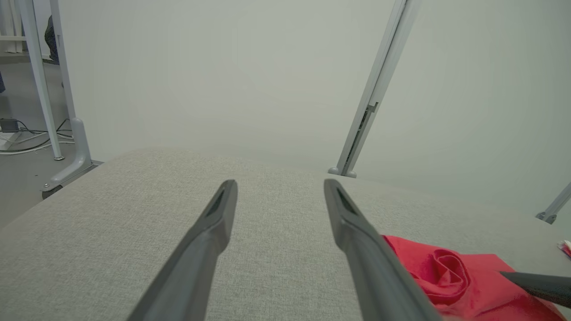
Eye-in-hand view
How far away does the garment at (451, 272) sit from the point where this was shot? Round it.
22 cm
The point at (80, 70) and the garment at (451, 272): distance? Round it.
106 cm
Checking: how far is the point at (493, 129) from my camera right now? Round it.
77 cm
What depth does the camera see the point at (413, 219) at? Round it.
37 cm
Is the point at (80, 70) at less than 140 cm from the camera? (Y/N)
Y
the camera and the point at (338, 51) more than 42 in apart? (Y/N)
N
